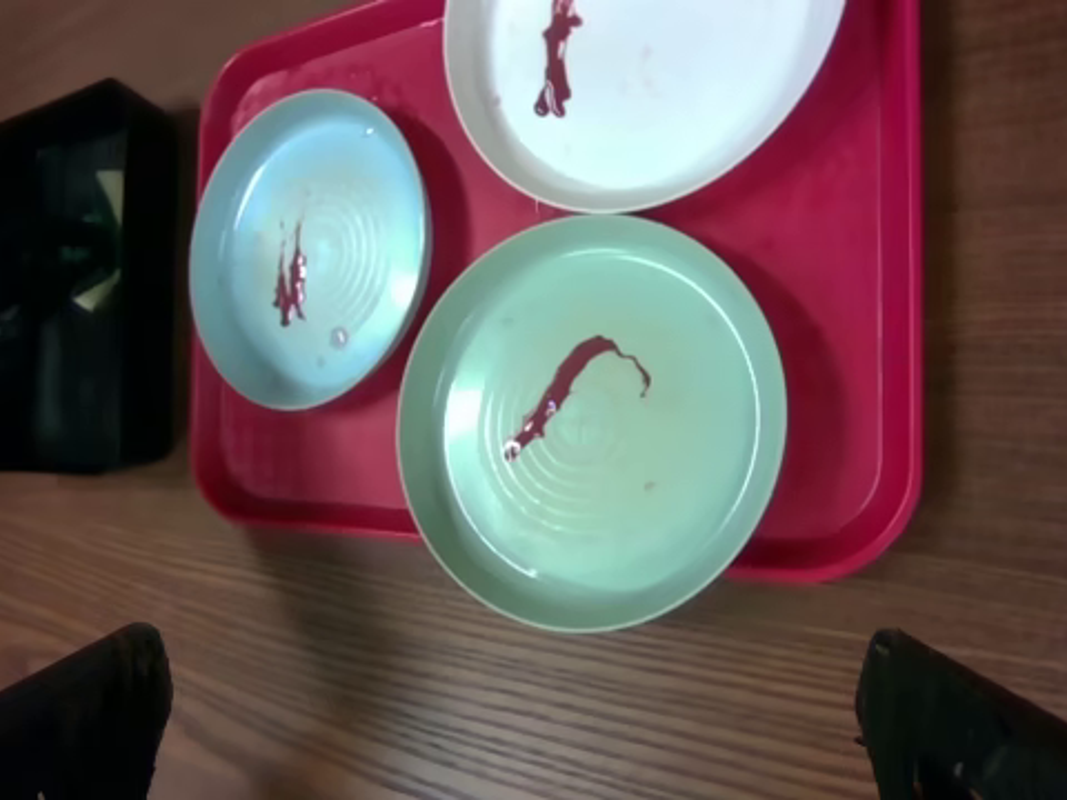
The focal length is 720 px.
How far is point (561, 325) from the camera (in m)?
0.345
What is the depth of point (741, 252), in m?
0.314
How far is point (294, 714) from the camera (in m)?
0.432
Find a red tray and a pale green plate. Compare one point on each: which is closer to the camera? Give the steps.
Red tray: pixel (854, 476), depth: about 29.0 cm
Pale green plate: pixel (592, 418), depth: about 33.3 cm
Comparison: 29.0 < 33.3
Answer: red tray
